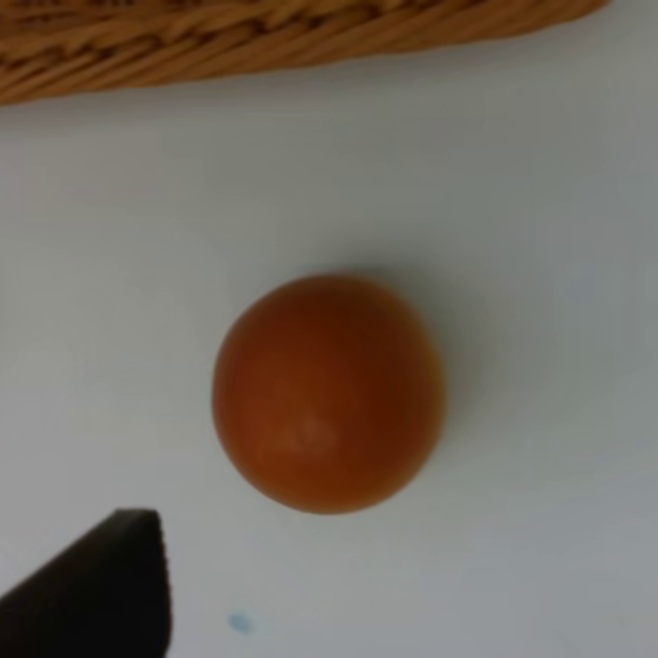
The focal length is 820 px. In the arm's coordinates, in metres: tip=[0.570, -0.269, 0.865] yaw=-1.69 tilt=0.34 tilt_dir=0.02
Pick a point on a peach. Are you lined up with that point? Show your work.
Peach: at (326, 392)
Going straight down, the gripper lands at: (453, 407)
Offset right in the picture ≈ -0.033 m
Offset up in the picture ≈ 0.011 m
Picture right, in the arm's axes = (cos(yaw), sin(yaw)) = (cos(-1.69), sin(-1.69)) = (-0.119, -0.993)
Picture up, in the arm's axes = (-sin(yaw), cos(yaw)) = (0.993, -0.119)
Move = offset right * picture right + offset up * picture up = -0.033 * (-0.119, -0.993) + 0.011 * (0.993, -0.119) = (0.015, 0.031) m
Goal = tip + move = (0.570, -0.269) + (0.015, 0.031) = (0.585, -0.238) m
Length of the move = sqrt(0.015^2 + 0.031^2) = 0.034 m
Lined up (within 0.02 m)? 0.034 >= 0.02, so no
